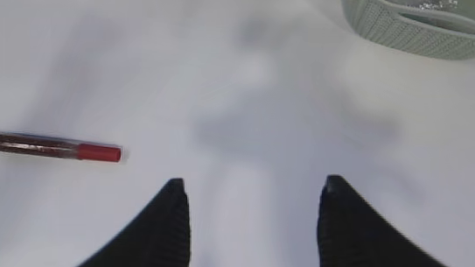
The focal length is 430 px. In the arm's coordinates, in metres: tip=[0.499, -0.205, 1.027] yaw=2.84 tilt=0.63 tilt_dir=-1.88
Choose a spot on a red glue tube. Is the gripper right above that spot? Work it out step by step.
Red glue tube: at (45, 148)
Going straight down, the gripper lands at: (245, 187)
Error right in the image ≈ -0.164 m
Error up in the image ≈ 0.034 m
Image right, in the arm's axes = (cos(yaw), sin(yaw)) = (cos(2.84), sin(2.84)) = (-0.955, 0.297)
Image up, in the arm's axes = (-sin(yaw), cos(yaw)) = (-0.297, -0.955)
Move = error right × image right + error up × image up = -0.164 × (-0.955, 0.297) + 0.034 × (-0.297, -0.955) = (0.147, -0.081) m
Target = tip + move = (0.499, -0.205) + (0.147, -0.081) = (0.646, -0.286) m
Distance to move = √(0.147² + (-0.081)²) = 0.168 m
Lined up (within 0.02 m)? 0.168 ≥ 0.02, so no
